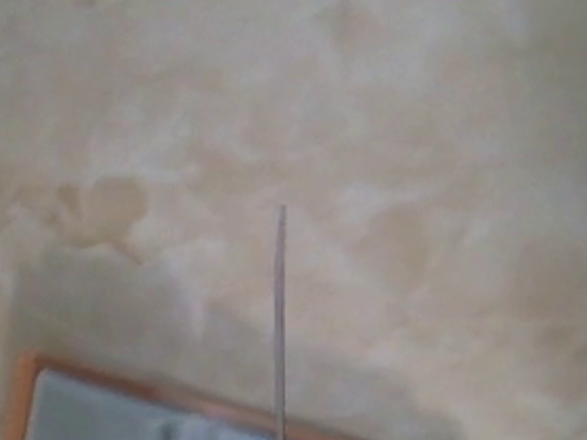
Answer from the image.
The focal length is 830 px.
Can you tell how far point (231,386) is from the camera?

It's roughly 25.0 centimetres from the lens.

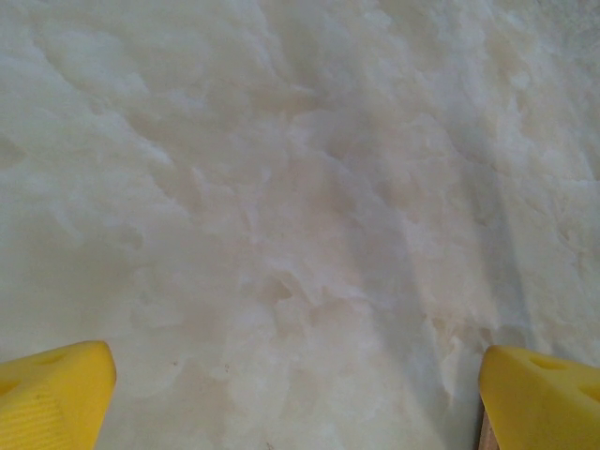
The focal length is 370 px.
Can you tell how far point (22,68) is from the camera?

It's roughly 14.6 centimetres from the lens.

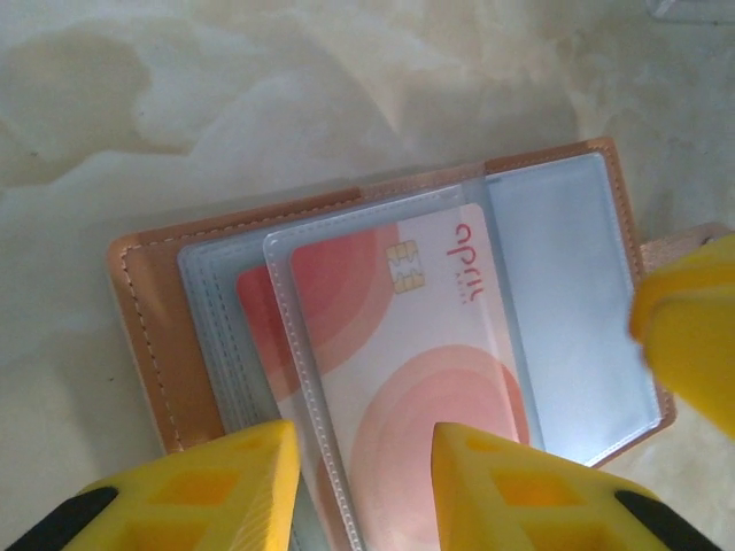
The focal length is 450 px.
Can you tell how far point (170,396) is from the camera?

It's roughly 9.4 centimetres from the lens.

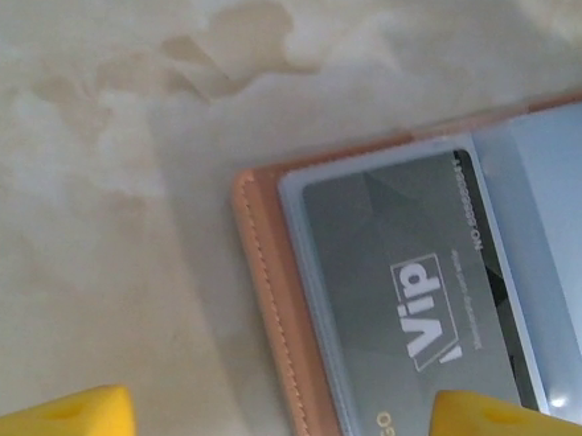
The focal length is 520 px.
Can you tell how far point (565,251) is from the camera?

It's roughly 16.1 centimetres from the lens.

